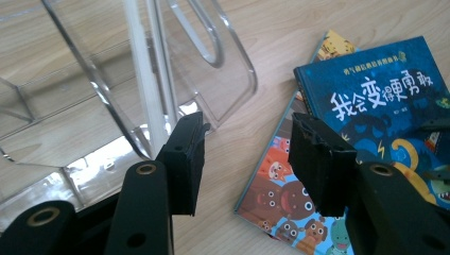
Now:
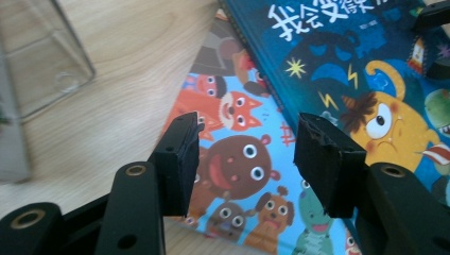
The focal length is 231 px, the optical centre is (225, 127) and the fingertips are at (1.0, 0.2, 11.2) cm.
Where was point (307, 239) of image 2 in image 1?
[333, 251]
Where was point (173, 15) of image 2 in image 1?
[265, 87]
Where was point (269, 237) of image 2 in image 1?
[310, 245]
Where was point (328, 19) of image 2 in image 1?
[371, 105]
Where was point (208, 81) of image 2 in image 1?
[286, 143]
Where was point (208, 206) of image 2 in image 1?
[278, 221]
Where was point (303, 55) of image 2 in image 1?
[349, 132]
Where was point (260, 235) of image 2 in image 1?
[305, 243]
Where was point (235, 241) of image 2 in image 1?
[290, 244]
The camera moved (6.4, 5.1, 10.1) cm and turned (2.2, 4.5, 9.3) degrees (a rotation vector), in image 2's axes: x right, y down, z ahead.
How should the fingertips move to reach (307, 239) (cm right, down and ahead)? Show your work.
In image 1: (333, 251)
Lens distortion: small, but the point shifts too little to triangulate reliably
Depth ≈ 15.5 cm
Right of the camera = (x - centre x) × depth / focal length = (307 - 225) × 15.5 / 231 = 5.5 cm
Down from the camera = (y - centre y) × depth / focal length = (239 - 127) × 15.5 / 231 = 7.5 cm
Offset = (right, down, depth) - fingertips = (5.5, 7.5, 15.5) - (1.0, 0.2, 11.2) = (4.5, 7.3, 4.3) cm
If I closed now, would that point be between the fingertips? no
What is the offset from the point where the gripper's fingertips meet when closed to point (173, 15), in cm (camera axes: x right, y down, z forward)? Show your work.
In image 1: (265, 87)
Lens distortion: small
Without the rotation = (265, 87) rotated by (-2.2, -4.5, -9.3) degrees = (240, 92)
Shift in y = 92 - 15 = 77 px
Pixels from centre = 92 - 127 = -35 px
Depth = (focal length × move down - pixels from centre × move ahead) / shift = (231 × 5.1 - (-35) × 10.1) / 77 = (1178.1 - (-353.5)) / 77 = 1531.6 / 77 = 19.9 cm
Right of the camera = (x - centre x) × depth / focal length = (173 - 225) × 19.9 / 231 = -4.5 cm
Down from the camera = (y - centre y) × depth / focal length = (15 - 127) × 19.9 / 231 = -9.6 cm
Offset = (right, down, depth) - fingertips = (-4.5, -9.6, 19.9) - (1.0, 0.2, 11.2) = (-5.5, -9.8, 8.7) cm
If I closed now, would that point be between the fingertips? no
